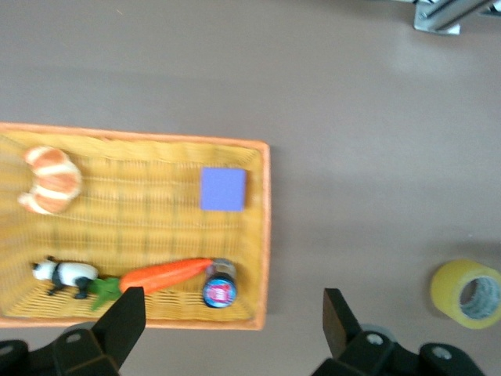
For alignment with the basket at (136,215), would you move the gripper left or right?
Left.

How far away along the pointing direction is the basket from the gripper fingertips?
Approx. 32.2 cm.

